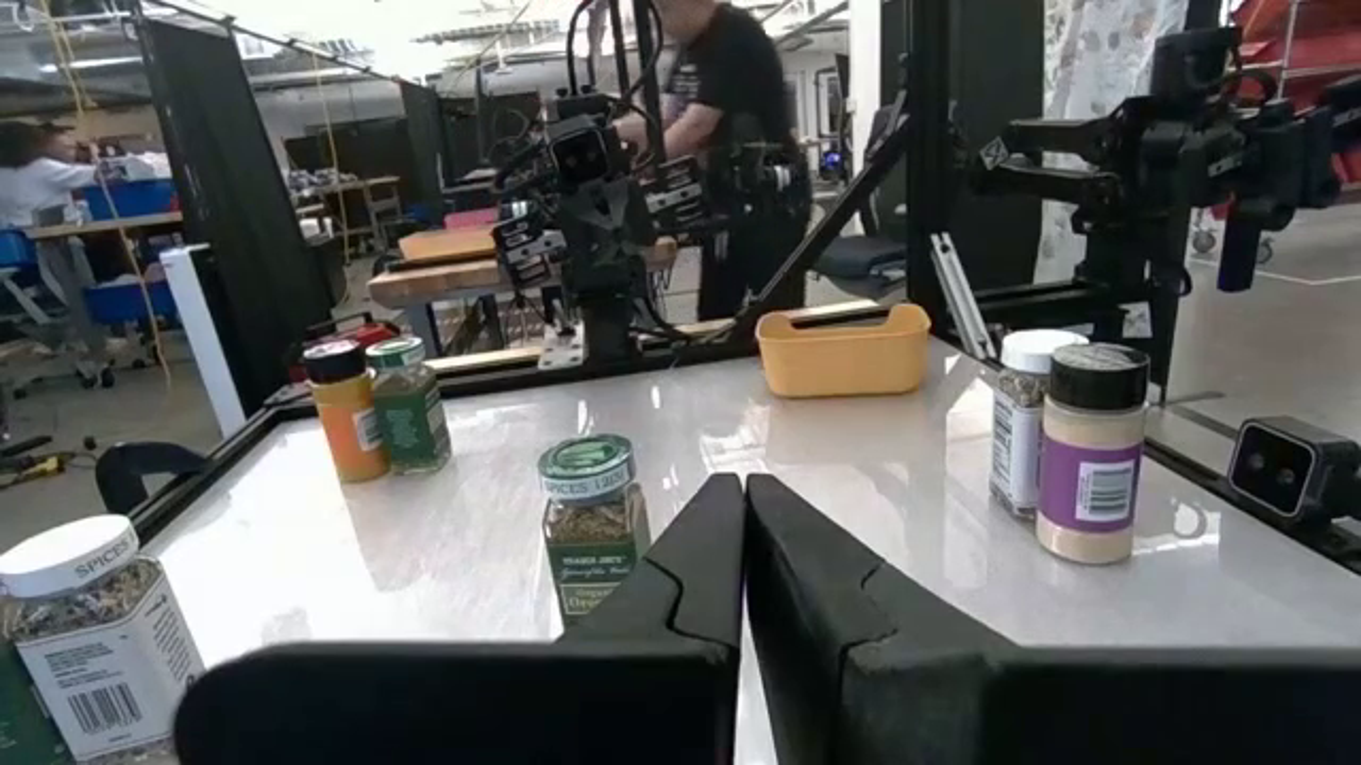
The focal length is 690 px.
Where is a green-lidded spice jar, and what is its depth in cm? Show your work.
Location: (598, 538)
Endpoints: (544, 538), (646, 515)
Size in the image = √((646 − 544)² + (538 − 515)²) = 105 px
Physical size ≈ 4.7 cm
Depth = focal length × physical size ÷ size in the image = 690 × 4.7 ÷ 105 = 30.9 cm
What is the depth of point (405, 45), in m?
3.66
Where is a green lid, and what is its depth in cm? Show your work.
Location: (587, 464)
Endpoints: (542, 477), (632, 457)
Size in the image = √((632 − 542)² + (477 − 457)²) = 92 px
Physical size ≈ 4.0 cm
Depth = focal length × physical size ÷ size in the image = 690 × 4.0 ÷ 92 = 30.0 cm
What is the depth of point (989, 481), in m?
0.46
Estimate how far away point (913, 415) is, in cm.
57.6
